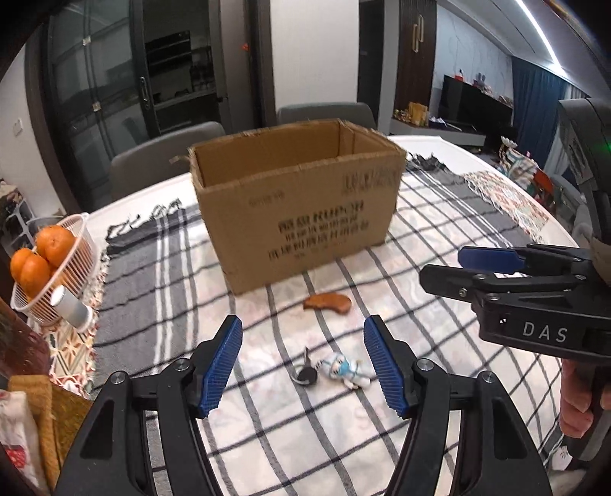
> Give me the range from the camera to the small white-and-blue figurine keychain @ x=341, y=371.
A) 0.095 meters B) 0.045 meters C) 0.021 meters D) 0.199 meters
D
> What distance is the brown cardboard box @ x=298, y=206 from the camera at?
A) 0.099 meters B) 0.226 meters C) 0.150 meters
B
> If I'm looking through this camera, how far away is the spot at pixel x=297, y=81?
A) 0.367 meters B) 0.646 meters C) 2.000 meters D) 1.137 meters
D
